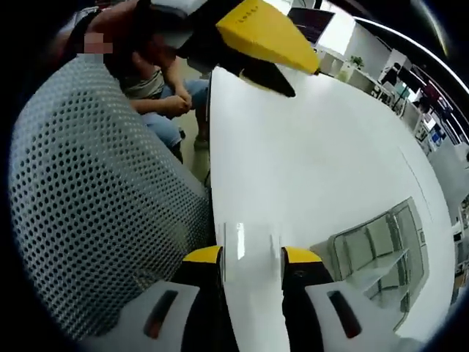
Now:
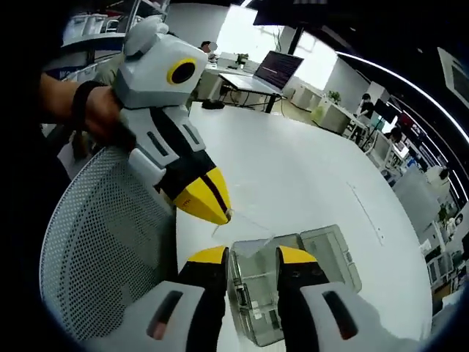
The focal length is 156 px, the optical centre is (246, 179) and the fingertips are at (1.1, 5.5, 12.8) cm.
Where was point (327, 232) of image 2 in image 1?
[401, 209]
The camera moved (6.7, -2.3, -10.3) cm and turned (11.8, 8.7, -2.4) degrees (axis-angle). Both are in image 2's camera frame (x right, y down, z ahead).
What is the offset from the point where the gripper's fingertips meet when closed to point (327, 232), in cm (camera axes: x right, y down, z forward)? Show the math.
Same point in image 1: (401, 209)
Lens distortion: too large to triangulate
Estimated depth ≈ 27.5 cm
Right of the camera ≈ 16.5 cm
Down from the camera ≈ 11.0 cm
From the fingertips = (right, down, depth) - fingertips = (16.5, 11.0, 27.5) - (1.1, 5.5, 12.8) = (15.4, 5.5, 14.7) cm
Would the fingertips close on that exact spot? no
